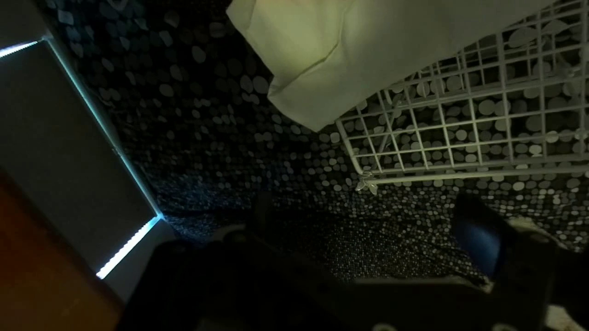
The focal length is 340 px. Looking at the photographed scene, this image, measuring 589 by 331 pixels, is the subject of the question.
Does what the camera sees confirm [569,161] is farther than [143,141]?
No

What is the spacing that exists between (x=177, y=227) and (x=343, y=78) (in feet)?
4.197

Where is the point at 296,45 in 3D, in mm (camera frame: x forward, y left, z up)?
(282, 0, 101)

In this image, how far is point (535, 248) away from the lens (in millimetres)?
109

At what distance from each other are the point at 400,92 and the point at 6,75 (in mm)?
1078

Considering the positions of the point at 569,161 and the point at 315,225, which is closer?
the point at 569,161

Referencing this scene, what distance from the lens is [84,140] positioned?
115.3 cm

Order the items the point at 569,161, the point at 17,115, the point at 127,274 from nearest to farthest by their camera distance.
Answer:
the point at 569,161 → the point at 17,115 → the point at 127,274

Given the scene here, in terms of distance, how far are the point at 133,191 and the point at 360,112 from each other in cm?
100.0

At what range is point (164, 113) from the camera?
40.19 inches

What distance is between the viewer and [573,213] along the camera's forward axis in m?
0.685

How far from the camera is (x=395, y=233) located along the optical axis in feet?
3.021

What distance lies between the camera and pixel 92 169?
1.180 meters

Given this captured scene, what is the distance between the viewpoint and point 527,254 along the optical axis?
0.335 ft

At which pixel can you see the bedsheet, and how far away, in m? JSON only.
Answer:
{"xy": [359, 55], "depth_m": 0.276}

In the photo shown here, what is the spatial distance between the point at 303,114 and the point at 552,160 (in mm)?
570

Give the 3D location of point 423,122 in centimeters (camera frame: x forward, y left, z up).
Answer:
(70.7, -26.5, 9.4)

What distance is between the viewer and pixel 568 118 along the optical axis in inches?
23.46
